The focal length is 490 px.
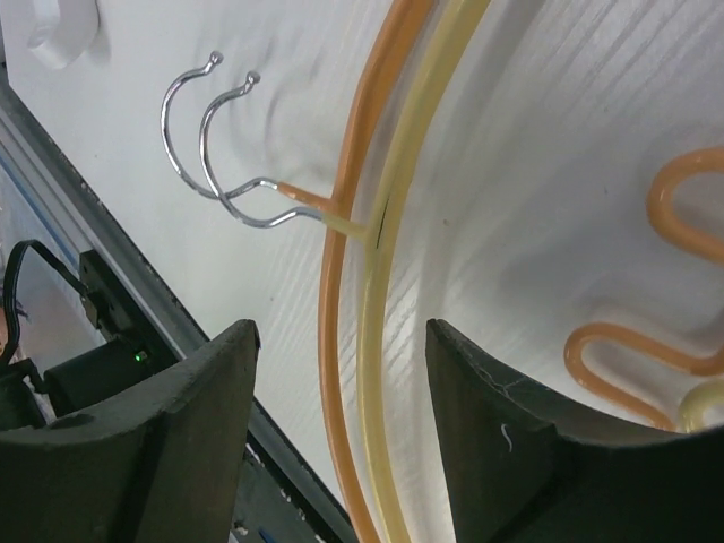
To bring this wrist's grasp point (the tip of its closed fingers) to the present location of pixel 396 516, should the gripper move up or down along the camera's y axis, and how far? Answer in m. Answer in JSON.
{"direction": "down", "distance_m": 0.090}

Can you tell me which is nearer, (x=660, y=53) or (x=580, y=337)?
(x=660, y=53)

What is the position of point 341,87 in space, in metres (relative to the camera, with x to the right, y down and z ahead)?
(-0.007, -0.061, 0.163)

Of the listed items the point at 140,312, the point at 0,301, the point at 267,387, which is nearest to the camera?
the point at 267,387

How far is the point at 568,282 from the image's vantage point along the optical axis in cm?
13.7

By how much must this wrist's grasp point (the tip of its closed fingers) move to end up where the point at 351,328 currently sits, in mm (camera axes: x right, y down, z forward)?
(2, 7, 54)

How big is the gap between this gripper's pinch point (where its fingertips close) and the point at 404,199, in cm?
4.3

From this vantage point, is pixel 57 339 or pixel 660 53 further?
pixel 57 339

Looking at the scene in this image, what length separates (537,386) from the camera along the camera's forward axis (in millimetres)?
94

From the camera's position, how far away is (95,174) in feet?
1.039

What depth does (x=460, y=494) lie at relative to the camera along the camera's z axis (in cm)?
10.6

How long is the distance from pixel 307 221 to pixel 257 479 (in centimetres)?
19.9

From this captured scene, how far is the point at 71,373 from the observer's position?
0.308 meters

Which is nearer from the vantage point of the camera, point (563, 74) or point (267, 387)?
point (563, 74)

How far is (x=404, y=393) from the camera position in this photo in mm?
197

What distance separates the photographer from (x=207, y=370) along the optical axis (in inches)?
3.90

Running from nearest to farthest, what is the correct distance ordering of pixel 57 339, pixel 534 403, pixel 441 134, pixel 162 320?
pixel 534 403
pixel 441 134
pixel 162 320
pixel 57 339

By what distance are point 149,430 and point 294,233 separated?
14.3 cm

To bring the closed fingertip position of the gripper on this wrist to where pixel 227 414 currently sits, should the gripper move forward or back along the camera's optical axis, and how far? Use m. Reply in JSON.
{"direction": "back", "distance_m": 0.039}

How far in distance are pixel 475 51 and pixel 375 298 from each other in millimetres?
79

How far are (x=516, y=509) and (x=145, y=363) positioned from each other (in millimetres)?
312

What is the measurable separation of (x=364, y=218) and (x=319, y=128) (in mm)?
37

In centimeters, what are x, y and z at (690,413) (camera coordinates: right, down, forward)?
(8.3, 3.6, 12.6)

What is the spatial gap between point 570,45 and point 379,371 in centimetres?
11.9

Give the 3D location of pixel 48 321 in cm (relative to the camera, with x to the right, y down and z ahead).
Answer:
(-35.1, 5.6, 53.1)

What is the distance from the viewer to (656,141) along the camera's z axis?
0.365 ft

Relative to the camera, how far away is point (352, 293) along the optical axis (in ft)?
0.640
